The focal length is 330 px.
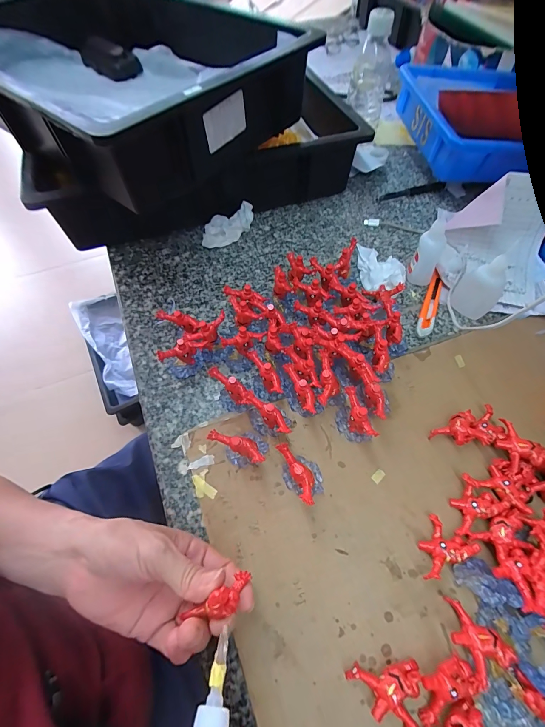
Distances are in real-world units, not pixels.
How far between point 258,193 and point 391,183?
23.7 cm

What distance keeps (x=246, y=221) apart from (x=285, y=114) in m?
0.14

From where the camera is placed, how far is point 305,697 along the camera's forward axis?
9.08 inches

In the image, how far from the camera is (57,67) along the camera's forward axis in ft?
1.64

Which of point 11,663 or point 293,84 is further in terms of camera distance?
point 293,84

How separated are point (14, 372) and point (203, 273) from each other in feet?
3.77

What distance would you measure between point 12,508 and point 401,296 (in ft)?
1.48

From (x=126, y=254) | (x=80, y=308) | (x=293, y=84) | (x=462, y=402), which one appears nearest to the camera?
(x=462, y=402)

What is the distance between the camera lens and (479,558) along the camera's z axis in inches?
10.48

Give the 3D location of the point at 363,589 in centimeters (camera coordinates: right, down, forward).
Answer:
(7.1, 17.7, 26.1)

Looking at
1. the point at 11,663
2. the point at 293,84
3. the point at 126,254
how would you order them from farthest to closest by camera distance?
the point at 126,254
the point at 293,84
the point at 11,663

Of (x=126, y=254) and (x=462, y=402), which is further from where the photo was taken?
(x=126, y=254)

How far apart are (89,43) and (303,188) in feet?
1.34

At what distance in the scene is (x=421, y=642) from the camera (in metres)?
0.24

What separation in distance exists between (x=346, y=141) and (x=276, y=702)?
23.12 inches

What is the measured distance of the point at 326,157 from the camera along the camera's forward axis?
46.2 centimetres

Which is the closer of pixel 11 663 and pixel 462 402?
pixel 11 663

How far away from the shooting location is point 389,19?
0.45m

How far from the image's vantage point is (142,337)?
39.2 centimetres

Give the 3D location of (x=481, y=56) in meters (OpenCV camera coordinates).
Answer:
(0.356, -0.523, 0.567)

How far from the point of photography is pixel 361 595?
25.8 cm

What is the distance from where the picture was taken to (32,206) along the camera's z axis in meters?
0.38

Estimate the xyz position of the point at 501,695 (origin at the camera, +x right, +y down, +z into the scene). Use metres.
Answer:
(0.154, 0.223, 0.223)
